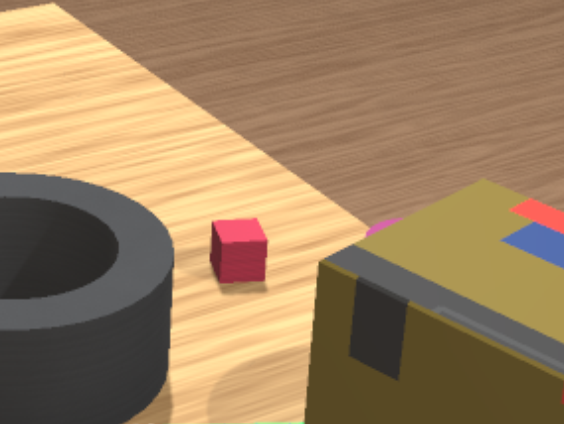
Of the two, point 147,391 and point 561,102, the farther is point 561,102.
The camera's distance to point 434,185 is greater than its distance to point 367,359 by 2186 millimetres.
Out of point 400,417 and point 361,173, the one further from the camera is point 361,173.
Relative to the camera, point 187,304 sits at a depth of 776 millimetres.
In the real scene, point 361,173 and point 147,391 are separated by 1960 millimetres, point to point.
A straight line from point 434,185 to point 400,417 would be 2196 millimetres long.
